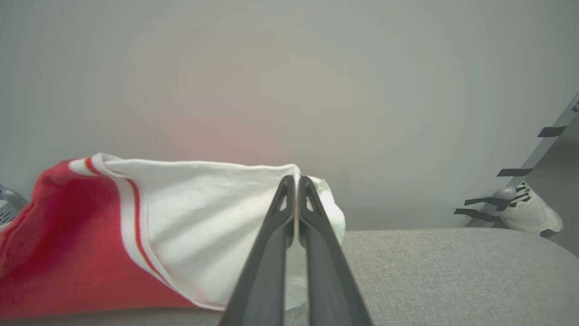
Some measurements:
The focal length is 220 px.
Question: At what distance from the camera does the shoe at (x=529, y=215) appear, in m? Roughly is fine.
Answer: Approx. 0.50 m

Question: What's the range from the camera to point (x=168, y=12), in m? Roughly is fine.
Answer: Approx. 0.26 m

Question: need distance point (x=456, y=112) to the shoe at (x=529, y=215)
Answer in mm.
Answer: Approx. 410 mm

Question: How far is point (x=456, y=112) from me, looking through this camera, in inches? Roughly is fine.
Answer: Approx. 13 in

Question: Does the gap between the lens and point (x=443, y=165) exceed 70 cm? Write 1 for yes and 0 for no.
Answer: 0

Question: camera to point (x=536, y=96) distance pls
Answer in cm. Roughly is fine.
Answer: Approx. 31 cm

